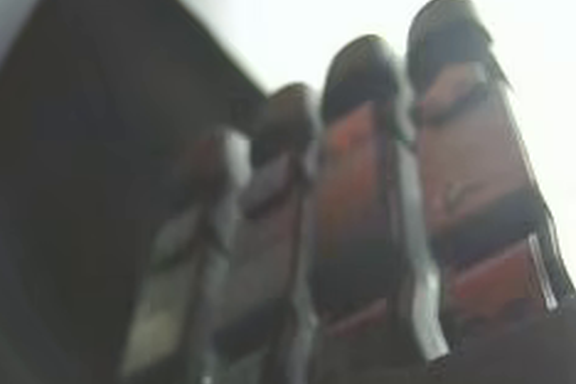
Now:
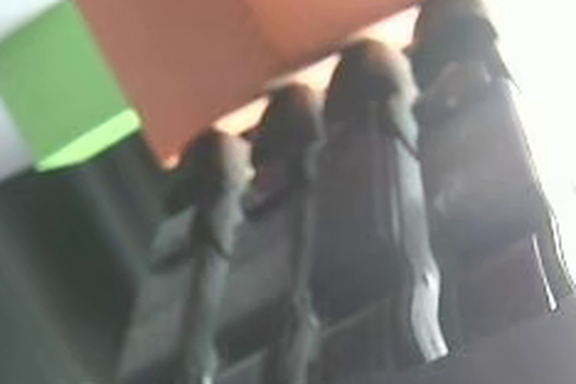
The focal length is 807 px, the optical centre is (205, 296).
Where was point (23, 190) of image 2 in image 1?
out of view
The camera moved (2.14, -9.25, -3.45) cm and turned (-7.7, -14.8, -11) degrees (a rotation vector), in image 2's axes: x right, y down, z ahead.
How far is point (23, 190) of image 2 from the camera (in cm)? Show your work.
Same point in image 1: out of view, so can't triangulate
Depth by eye ~ 88.3 cm
